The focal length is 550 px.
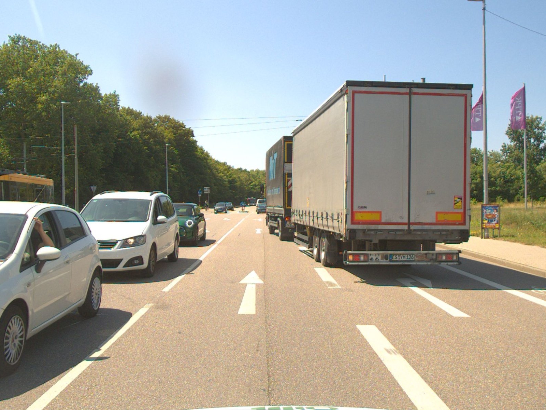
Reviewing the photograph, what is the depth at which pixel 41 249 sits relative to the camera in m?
6.09

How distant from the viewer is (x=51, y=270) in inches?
224

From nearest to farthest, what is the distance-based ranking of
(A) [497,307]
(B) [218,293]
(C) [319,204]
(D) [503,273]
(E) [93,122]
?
(A) [497,307] < (B) [218,293] < (D) [503,273] < (C) [319,204] < (E) [93,122]

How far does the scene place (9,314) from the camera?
478 centimetres

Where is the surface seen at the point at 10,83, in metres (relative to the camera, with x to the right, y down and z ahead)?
(-33.07, -14.50, 68.85)

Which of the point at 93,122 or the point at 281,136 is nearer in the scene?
the point at 281,136

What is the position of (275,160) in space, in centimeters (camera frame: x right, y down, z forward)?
(11, -171, 2242)

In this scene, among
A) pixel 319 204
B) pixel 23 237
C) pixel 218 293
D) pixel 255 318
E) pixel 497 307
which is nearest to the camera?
pixel 23 237

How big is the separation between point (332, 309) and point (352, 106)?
12.8 ft

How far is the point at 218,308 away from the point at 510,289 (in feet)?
18.1

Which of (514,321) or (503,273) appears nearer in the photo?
(514,321)

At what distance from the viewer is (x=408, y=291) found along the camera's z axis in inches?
394

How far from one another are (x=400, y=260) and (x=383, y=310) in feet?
9.37

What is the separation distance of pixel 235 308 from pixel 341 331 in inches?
78.4

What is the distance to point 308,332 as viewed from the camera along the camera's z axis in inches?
263

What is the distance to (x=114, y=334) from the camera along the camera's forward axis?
253 inches

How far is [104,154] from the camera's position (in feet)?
253

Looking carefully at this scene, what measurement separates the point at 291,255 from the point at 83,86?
65210 mm

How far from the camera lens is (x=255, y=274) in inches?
462

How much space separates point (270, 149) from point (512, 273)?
9.73 meters

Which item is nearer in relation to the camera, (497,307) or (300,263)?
(497,307)

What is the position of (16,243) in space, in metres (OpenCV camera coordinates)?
(-2.88, 0.41, 6.15)

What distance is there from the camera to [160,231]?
11899mm
